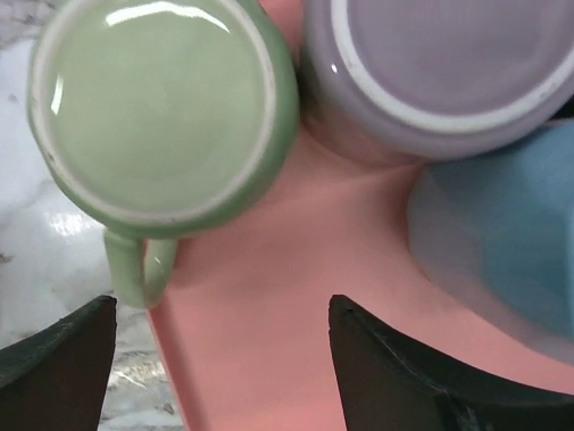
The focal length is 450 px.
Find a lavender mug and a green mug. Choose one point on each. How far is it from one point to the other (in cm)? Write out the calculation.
Lavender mug: at (442, 67), depth ≈ 11.9 cm
Green mug: at (164, 101), depth ≈ 12.6 cm
Offset across the image ≈ 7.6 cm
Depth offset = 12.6 - 11.9 = 0.7 cm
Straight-line distance = √(offset across the image² + depth offset²) = √(7.6² + 0.7²) = 7.6 cm
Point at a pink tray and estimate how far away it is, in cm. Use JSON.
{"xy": [240, 321], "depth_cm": 22.9}
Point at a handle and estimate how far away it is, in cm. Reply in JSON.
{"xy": [141, 274], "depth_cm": 16.6}
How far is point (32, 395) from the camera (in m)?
0.089
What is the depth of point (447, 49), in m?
0.118
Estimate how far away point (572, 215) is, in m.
0.105
